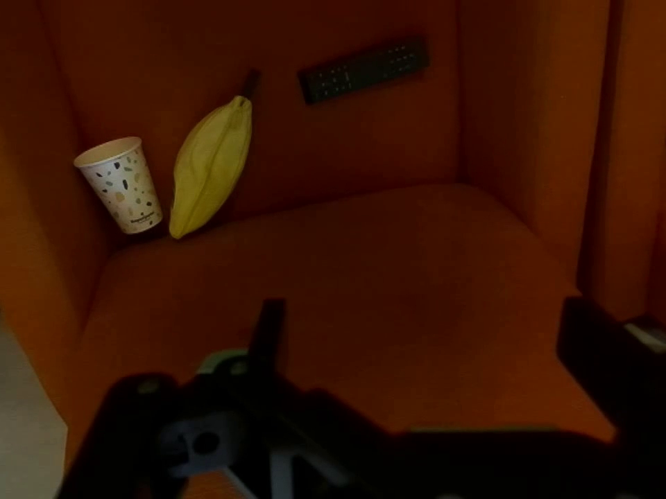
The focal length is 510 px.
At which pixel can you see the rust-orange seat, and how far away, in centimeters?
[355, 141], 76.6 centimeters

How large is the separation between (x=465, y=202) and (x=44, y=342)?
580 mm

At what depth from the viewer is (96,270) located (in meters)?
0.674

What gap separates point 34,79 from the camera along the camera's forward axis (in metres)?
0.591

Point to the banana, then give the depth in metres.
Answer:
(213, 166), 0.691 metres

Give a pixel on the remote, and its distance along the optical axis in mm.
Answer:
(364, 69), 713 mm

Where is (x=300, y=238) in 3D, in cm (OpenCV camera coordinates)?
(-4.5, -1.6, 69.8)

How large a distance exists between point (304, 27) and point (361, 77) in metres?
0.102

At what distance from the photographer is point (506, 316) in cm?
51.6

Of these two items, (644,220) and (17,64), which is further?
(644,220)

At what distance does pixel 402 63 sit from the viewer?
0.718 m

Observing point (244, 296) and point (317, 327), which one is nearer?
point (317, 327)

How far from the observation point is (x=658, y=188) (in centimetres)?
65.5

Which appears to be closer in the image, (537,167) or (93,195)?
(537,167)

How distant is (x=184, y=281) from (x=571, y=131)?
0.508 meters

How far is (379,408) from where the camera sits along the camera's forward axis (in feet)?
1.448

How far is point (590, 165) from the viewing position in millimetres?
644

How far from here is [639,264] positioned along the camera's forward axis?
2.281 feet

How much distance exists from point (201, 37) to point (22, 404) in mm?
600

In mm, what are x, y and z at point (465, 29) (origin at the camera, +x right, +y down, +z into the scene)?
(186, -311, 721)
